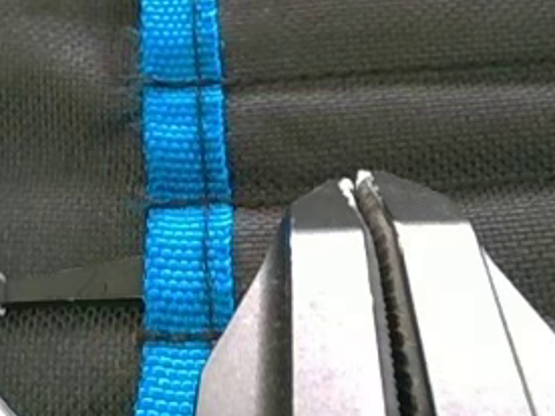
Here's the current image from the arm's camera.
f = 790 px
camera range to pixel (x=141, y=97) (mm): 110
pixel (x=196, y=9) to pixel (x=447, y=11) straight line (mm): 36
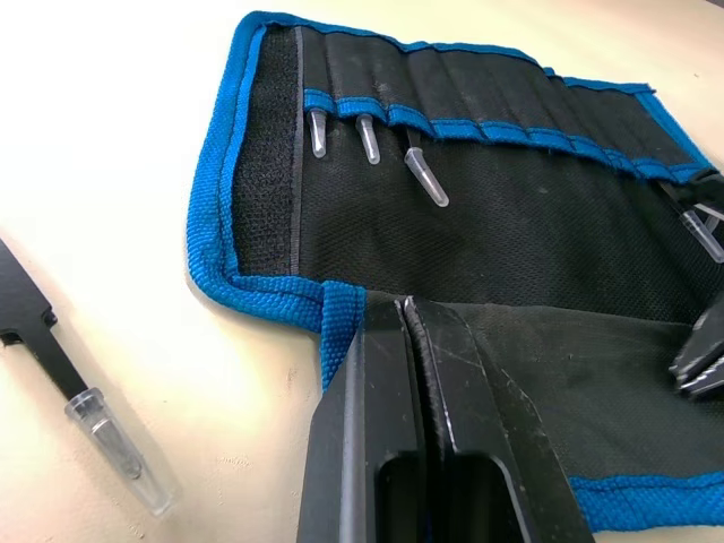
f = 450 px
camera range to pixel (x=235, y=46) (mm): 159
pixel (x=220, y=448) to pixel (x=566, y=430) straight line (mm): 73
